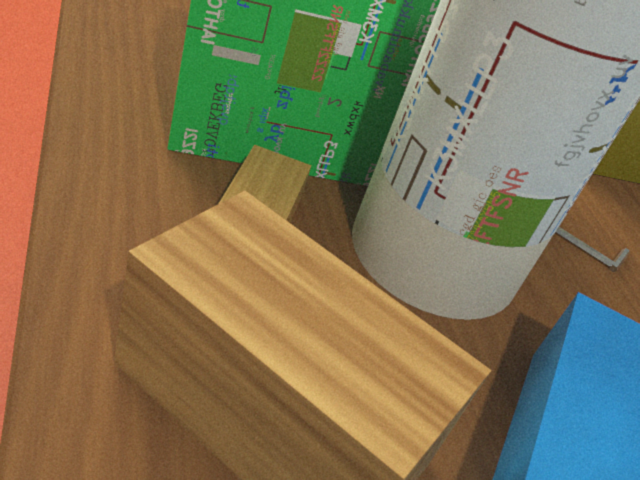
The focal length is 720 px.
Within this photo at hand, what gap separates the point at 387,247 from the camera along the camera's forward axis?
0.28 m

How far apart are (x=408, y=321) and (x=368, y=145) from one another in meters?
0.14

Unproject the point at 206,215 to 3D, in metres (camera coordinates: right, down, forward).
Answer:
(-0.034, -0.007, 0.216)

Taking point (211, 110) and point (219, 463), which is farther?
point (211, 110)

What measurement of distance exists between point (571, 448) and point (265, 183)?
5.92 inches

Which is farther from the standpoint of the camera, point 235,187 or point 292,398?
point 235,187

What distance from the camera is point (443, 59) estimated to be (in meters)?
0.24

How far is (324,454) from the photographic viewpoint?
0.18 metres

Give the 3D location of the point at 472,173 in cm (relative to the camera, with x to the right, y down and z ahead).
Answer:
(5.2, -2.3, 24.4)

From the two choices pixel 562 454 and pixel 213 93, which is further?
pixel 213 93

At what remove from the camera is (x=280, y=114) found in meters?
0.31

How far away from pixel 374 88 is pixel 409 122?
0.05 metres

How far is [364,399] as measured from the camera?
18.0cm

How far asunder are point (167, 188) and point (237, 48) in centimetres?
6.4

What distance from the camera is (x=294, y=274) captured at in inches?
8.17

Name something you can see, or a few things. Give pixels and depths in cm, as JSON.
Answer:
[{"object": "block", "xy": [286, 352], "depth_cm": 18.5}]

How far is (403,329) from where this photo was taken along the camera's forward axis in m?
0.20

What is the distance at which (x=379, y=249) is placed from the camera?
0.28 metres
